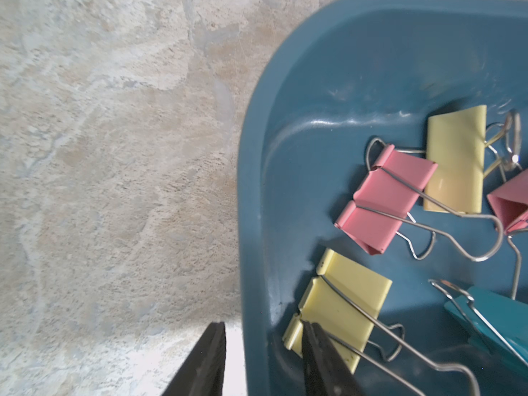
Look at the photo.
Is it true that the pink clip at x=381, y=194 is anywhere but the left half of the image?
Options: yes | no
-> yes
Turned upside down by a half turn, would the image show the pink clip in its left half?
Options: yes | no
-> yes
